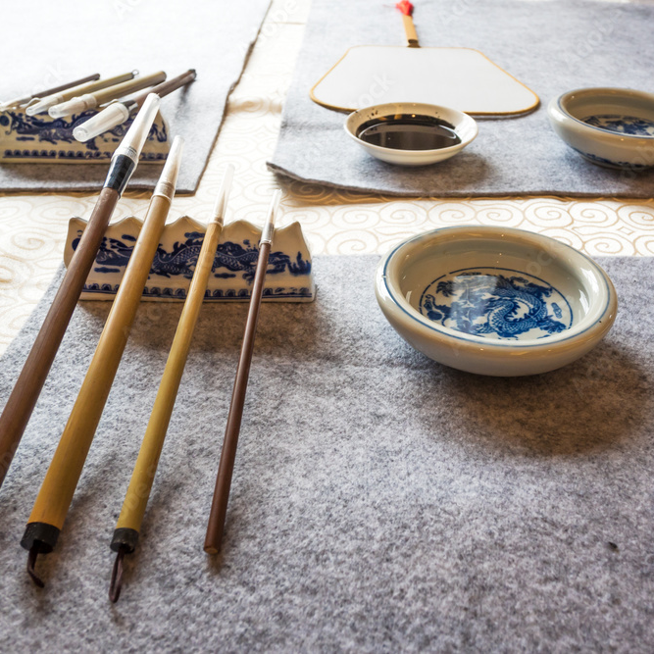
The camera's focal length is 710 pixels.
Measured in 3D, the distance from the brush with bamboo handle at (35,365) to point (310,392) is four inches.
Of the white ceramic dish at (495,299) and the brush with bamboo handle at (35,365), the one with the larger depth is the white ceramic dish.
A string stretched from the white ceramic dish at (495,299) to the blue and white porcelain brush rest at (185,257) would measure six inches.
From the lens, the blue and white porcelain brush rest at (185,257) is about fourteen inches away.
A straight line from point (480,477) to point (407,205) would be ten inches long.
Measured from the camera, the farther of point (407,205) and point (480,477) is point (407,205).
Seen from the camera, point (487,253) lies at a depth of fourteen inches.
